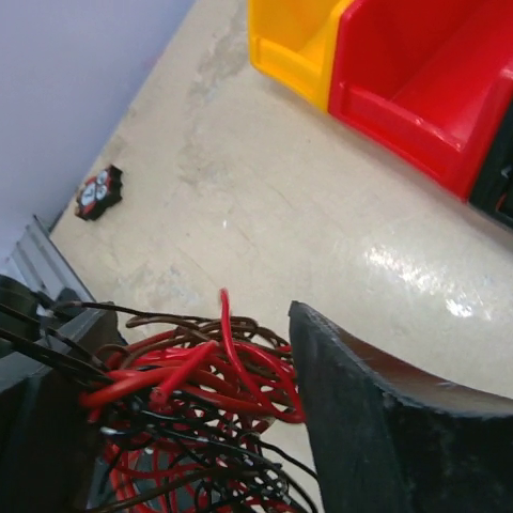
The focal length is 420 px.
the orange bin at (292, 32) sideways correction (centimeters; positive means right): +7.5
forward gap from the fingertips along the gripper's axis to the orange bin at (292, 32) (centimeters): 30.6
